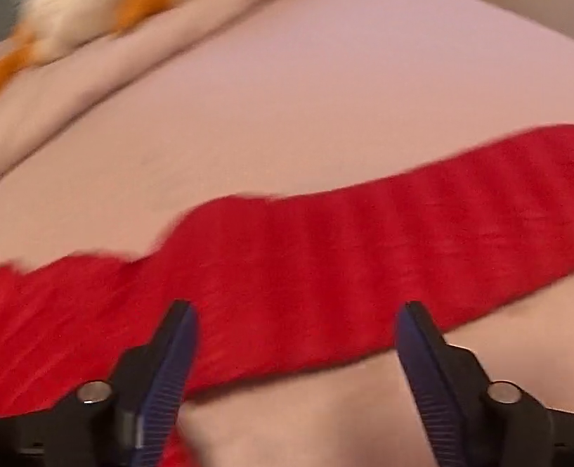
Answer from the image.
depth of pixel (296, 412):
0.269 m
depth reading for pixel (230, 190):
0.420 m
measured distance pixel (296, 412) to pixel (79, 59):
0.713 m
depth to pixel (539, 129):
0.310 m
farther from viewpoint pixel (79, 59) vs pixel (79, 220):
Pixel (79, 59)
